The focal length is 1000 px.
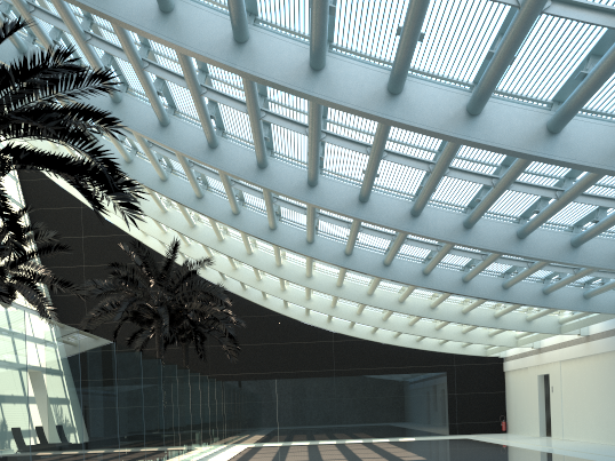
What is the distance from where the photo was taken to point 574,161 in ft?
39.8

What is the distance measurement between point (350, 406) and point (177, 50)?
2990 centimetres

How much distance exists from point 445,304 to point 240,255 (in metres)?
6.31

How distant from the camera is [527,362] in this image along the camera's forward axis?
124 ft

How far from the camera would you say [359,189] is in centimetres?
1828

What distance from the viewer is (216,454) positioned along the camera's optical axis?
31500 mm

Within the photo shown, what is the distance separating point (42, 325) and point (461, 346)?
3124cm

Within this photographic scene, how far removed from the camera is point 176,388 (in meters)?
25.5

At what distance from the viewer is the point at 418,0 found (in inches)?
379

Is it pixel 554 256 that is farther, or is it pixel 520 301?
pixel 520 301

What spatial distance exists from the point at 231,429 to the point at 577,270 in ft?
73.8

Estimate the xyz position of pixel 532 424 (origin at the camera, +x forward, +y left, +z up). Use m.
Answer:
(37.27, -8.49, -7.27)

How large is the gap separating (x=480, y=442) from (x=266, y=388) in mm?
10080

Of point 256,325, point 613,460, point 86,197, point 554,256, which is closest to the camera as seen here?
point 86,197

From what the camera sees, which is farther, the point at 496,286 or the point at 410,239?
the point at 496,286

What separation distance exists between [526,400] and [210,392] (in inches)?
490

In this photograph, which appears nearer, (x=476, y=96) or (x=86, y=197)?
(x=476, y=96)

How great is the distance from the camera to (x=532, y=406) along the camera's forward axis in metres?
37.3

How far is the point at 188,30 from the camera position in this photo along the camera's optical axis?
12379mm

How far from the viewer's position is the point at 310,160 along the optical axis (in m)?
16.6

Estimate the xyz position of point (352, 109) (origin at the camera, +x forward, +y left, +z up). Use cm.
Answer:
(1225, -52, 139)

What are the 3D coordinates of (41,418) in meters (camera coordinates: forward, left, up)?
(12.13, 3.31, -2.30)

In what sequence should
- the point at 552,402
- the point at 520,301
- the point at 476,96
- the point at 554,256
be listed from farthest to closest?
1. the point at 552,402
2. the point at 520,301
3. the point at 554,256
4. the point at 476,96
